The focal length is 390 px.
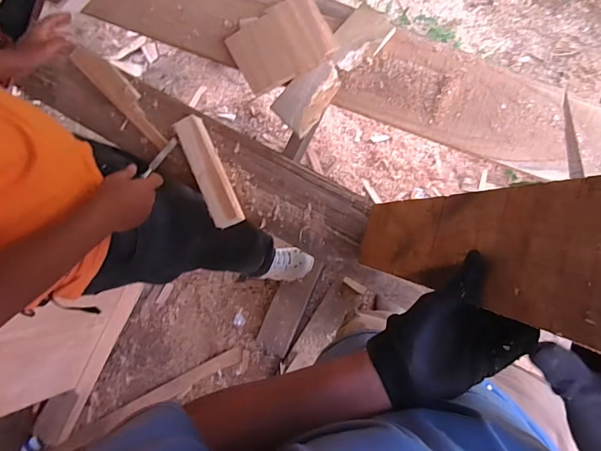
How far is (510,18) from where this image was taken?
190.7cm

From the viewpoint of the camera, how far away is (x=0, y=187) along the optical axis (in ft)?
2.066

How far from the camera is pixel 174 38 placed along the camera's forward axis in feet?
2.982

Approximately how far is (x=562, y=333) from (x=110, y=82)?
3.156 ft

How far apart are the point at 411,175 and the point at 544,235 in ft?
4.097

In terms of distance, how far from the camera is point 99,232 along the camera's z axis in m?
0.690

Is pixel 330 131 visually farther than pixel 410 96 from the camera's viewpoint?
Yes

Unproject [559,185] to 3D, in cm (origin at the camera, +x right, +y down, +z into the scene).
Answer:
(20.8, -3.2, 28.4)

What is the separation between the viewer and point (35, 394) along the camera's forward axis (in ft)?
4.370

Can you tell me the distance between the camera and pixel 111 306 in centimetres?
143.4

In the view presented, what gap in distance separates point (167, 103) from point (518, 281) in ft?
2.681

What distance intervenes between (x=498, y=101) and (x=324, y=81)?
0.349 meters

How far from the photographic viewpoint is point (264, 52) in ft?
2.647

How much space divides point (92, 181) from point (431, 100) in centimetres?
64.4

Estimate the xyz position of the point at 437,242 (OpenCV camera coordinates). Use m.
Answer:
(0.173, 0.021, 0.467)

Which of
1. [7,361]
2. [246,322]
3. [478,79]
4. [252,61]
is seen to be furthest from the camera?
[246,322]

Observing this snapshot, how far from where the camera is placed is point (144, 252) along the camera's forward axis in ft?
2.675

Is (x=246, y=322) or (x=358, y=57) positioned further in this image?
(x=246, y=322)

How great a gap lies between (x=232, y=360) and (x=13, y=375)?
2.006 ft

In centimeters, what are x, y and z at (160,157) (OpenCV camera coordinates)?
(-27.0, -13.7, 83.4)

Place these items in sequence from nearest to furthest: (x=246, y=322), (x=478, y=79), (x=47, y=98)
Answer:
1. (x=478, y=79)
2. (x=47, y=98)
3. (x=246, y=322)

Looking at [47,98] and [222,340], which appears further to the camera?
[222,340]

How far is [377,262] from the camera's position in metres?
0.634
